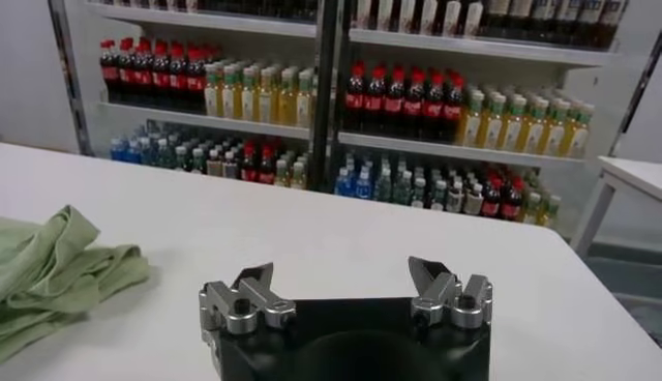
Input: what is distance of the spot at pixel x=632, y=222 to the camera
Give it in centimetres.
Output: That's 197.5 cm.
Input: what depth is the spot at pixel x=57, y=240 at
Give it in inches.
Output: It's about 12.1 in away.
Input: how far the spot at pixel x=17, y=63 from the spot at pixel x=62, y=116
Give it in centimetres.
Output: I'd say 35.9 cm.
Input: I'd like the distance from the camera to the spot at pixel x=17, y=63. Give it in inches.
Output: Approximately 80.5 in.
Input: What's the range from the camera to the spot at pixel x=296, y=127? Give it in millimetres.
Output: The depth is 1323 mm.
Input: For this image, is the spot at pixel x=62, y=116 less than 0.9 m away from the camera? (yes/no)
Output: No
